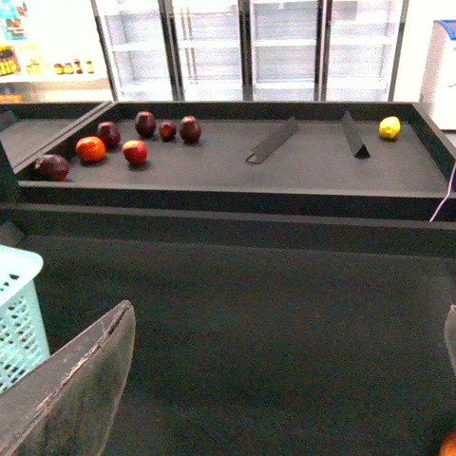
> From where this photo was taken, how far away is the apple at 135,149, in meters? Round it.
1.13 meters
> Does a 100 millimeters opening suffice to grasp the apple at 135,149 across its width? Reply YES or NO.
YES
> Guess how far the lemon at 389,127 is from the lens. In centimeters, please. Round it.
125 centimeters
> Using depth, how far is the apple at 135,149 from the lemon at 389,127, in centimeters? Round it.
82 centimeters
